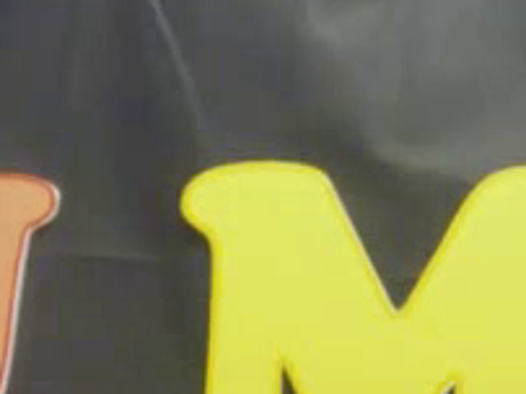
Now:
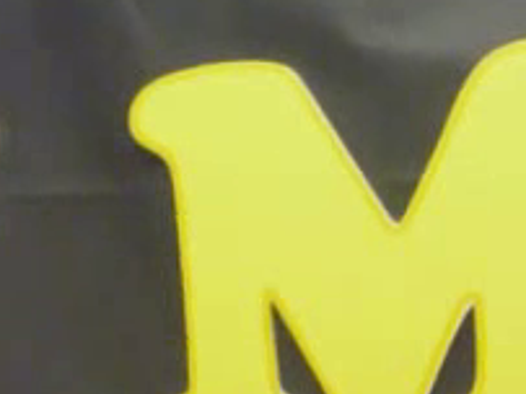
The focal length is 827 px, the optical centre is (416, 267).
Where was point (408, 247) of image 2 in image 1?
[404, 332]
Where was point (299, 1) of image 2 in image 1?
[337, 115]
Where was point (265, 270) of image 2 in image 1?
[281, 341]
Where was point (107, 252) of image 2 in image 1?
[144, 311]
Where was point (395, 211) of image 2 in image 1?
[397, 301]
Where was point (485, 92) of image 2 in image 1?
[482, 208]
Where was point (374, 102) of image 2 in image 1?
[389, 207]
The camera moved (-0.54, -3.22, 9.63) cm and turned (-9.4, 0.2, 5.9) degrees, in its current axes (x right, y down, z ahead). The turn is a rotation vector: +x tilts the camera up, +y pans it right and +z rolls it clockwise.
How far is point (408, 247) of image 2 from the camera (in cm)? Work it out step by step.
Match in image 1: (404, 332)
Lens distortion: too large to triangulate
Estimated depth ≈ 52.6 cm
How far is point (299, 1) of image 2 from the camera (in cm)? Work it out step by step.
Match in image 1: (337, 115)
Lens distortion: too large to triangulate
Estimated depth ≈ 52.4 cm
